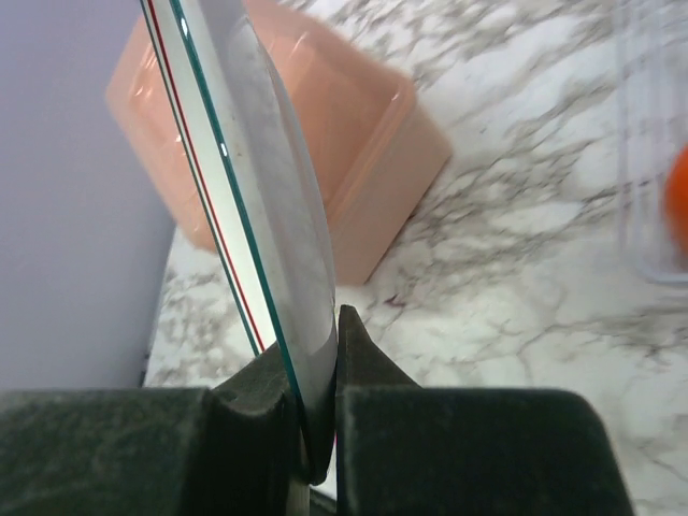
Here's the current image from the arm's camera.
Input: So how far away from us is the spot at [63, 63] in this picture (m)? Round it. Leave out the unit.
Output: 0.73
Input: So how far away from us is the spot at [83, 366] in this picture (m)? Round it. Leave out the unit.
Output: 0.75
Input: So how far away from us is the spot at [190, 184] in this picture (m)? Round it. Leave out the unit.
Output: 0.34
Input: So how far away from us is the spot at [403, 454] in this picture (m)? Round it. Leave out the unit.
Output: 0.03
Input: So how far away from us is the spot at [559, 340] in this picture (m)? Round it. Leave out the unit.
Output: 0.33
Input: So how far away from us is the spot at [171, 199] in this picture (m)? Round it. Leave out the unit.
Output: 0.35
